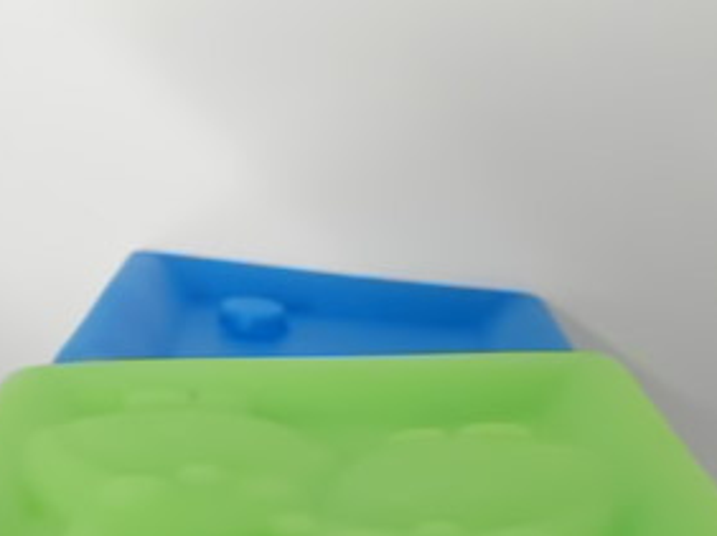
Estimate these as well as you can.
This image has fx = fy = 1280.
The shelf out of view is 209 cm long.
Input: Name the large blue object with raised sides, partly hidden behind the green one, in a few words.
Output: A shallow blue tray
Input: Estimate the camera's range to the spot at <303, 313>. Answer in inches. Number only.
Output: 6.1
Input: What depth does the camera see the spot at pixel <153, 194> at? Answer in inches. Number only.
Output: 6.4
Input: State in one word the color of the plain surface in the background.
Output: White
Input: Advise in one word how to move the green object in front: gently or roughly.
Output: Gently
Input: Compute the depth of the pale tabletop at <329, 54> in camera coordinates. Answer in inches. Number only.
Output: 6.3
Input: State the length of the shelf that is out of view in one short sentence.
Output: The shelf is 209 cm long.
